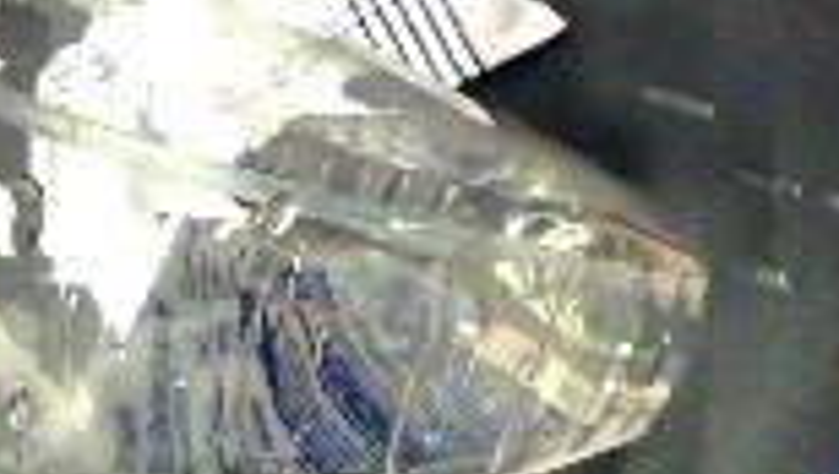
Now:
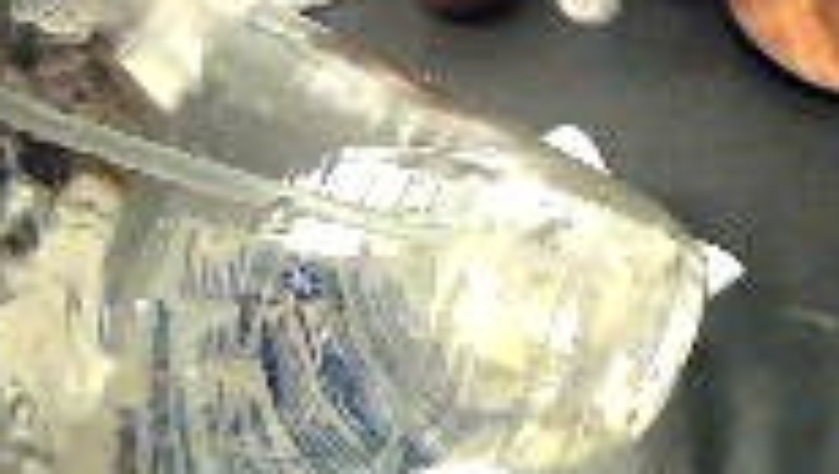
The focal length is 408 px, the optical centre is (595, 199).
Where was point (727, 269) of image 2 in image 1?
[547, 22]
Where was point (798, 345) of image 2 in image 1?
[661, 138]
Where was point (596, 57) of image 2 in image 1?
out of view
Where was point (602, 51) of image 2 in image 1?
out of view
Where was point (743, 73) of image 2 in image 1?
out of view
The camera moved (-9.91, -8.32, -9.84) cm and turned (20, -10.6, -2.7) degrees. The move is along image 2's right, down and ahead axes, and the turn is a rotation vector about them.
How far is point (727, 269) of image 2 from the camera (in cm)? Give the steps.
Same point in image 1: (547, 22)
Lens distortion: too large to triangulate
Depth ~ 35.6 cm
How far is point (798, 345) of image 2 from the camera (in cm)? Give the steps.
Same point in image 1: (661, 138)
Lens distortion: too large to triangulate
Depth ~ 34.4 cm
